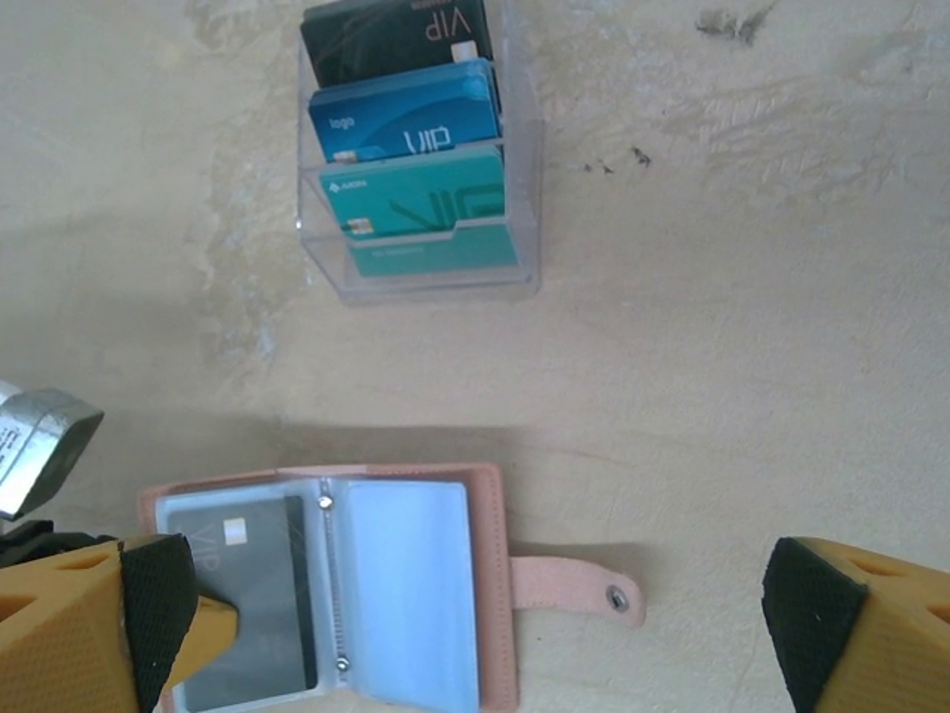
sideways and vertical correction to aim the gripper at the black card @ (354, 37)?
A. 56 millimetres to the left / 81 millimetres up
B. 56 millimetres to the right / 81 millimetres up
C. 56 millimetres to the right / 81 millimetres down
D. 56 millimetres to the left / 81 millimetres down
A
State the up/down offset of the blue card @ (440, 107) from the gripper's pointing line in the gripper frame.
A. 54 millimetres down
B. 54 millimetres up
B
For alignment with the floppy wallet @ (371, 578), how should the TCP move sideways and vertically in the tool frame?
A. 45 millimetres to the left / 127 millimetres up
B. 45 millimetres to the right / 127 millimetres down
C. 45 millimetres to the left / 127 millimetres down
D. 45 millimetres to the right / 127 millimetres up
C
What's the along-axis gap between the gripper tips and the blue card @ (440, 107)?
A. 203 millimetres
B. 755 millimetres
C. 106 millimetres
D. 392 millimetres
A
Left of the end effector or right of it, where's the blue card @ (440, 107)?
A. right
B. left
B
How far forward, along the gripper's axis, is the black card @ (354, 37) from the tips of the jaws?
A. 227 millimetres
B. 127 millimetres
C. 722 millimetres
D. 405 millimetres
A
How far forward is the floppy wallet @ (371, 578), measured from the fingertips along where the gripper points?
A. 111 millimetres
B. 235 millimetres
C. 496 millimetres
A
